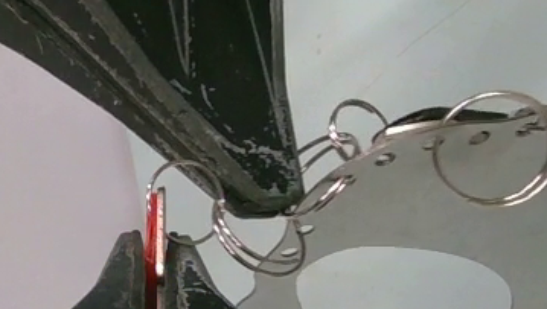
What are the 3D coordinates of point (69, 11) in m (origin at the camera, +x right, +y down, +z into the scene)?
(-0.043, -0.030, 0.132)

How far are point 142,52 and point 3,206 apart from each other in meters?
0.636

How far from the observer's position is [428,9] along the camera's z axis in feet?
1.526

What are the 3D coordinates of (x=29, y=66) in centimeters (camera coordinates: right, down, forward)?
(-30.6, -11.1, 78.6)

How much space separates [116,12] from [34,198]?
64.3 centimetres

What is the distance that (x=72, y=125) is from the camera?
790 millimetres

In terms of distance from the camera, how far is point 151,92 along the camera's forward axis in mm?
135

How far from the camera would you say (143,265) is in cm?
11.7

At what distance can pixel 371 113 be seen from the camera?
505mm

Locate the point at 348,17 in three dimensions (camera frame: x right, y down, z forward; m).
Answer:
(0.054, -0.105, 0.521)

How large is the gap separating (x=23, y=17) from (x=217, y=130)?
5.0 centimetres

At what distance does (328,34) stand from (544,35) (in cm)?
17.8

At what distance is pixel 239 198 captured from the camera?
0.145 metres

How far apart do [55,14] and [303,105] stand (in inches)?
17.08

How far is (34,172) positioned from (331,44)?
0.397m

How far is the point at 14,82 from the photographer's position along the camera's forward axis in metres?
0.765

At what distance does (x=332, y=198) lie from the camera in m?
0.159

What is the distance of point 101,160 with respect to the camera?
0.796 meters
